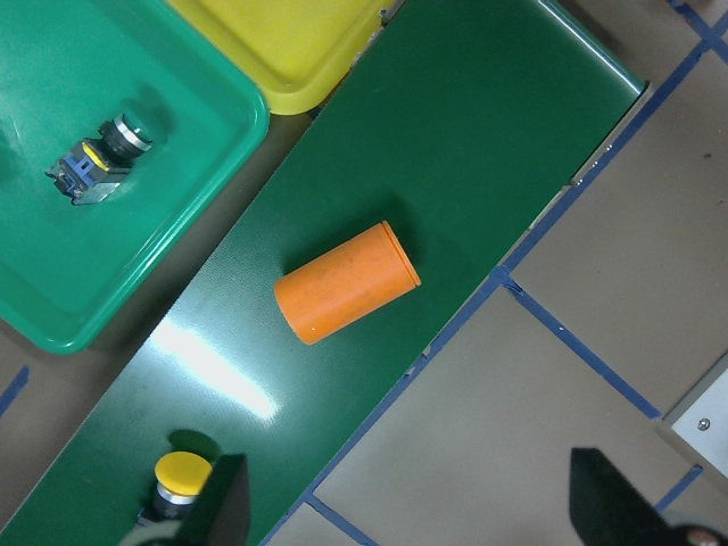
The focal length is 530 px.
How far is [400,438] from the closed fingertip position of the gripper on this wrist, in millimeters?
293

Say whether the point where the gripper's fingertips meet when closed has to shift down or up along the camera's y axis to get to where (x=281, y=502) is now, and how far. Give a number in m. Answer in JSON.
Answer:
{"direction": "down", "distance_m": 0.102}

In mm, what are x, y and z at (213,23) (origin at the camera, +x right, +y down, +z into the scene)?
(-109, -178, 375)

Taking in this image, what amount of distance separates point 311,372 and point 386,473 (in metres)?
0.15

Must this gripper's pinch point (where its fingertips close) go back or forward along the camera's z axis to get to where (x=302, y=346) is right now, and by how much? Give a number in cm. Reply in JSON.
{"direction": "forward", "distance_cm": 19.4}

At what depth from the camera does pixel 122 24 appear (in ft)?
1.23

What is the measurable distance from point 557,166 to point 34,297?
15.42 inches

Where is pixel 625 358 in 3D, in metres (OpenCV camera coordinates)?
(0.214, 0.071, 0.437)

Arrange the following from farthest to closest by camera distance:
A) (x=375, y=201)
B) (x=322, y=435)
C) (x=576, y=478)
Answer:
1. (x=322, y=435)
2. (x=375, y=201)
3. (x=576, y=478)

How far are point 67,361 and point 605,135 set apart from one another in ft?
1.41

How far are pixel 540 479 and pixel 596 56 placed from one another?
0.34 metres

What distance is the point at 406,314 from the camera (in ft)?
1.15

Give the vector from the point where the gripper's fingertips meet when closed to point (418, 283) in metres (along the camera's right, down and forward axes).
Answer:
(0.019, -0.051, 0.160)

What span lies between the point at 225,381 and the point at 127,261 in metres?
0.13

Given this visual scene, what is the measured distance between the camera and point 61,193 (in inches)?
15.60

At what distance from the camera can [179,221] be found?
0.38 metres

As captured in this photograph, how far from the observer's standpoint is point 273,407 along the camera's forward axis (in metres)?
0.36

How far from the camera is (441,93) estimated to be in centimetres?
32.9

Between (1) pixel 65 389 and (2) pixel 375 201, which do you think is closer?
(2) pixel 375 201

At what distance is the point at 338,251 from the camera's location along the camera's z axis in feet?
1.06

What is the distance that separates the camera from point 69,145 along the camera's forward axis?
0.39 metres

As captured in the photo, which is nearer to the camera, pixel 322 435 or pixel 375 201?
pixel 375 201

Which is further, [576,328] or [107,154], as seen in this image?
[576,328]

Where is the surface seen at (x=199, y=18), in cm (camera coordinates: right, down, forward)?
(-11.6, -17.7, 36.6)

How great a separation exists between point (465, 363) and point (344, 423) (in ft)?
0.40

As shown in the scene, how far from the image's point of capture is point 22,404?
42.5 cm

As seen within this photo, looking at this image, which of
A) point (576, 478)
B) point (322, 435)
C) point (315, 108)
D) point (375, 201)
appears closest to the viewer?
point (576, 478)
